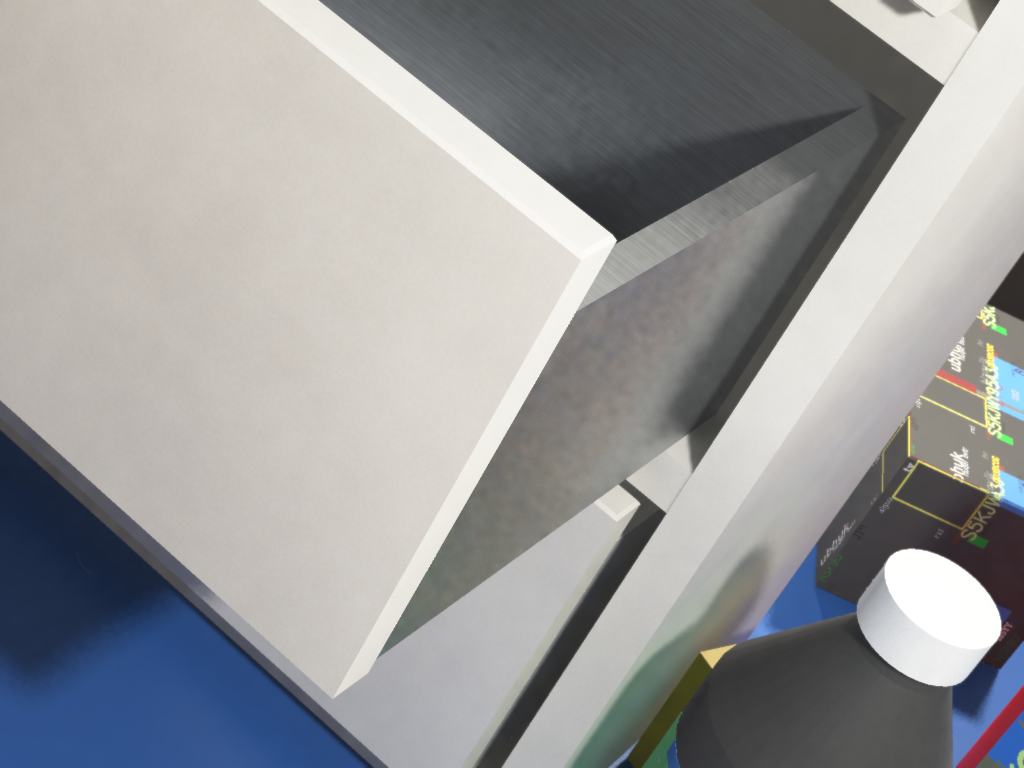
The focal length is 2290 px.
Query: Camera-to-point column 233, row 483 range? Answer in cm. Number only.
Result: 44.2
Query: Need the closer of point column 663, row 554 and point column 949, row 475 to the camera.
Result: point column 663, row 554
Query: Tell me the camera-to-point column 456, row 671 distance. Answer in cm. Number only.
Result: 60.3
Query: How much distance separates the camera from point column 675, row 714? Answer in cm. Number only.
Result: 67.8
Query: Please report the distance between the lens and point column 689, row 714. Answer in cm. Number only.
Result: 55.1
